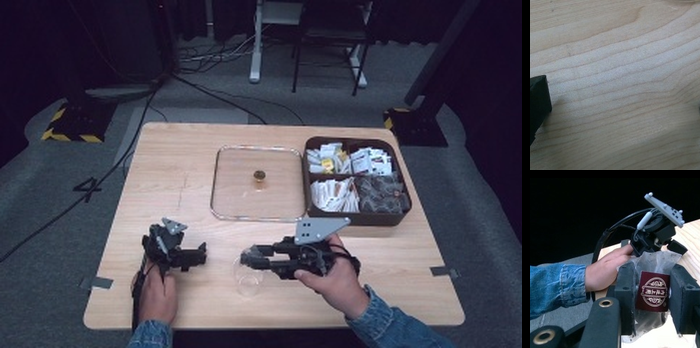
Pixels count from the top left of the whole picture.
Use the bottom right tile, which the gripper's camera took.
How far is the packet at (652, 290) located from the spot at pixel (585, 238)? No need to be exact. about 1175 mm
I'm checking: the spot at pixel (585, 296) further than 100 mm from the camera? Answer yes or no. yes
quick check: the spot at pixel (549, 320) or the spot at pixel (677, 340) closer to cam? the spot at pixel (677, 340)
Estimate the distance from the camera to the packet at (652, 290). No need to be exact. about 90 mm
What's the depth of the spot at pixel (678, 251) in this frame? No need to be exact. about 334 mm
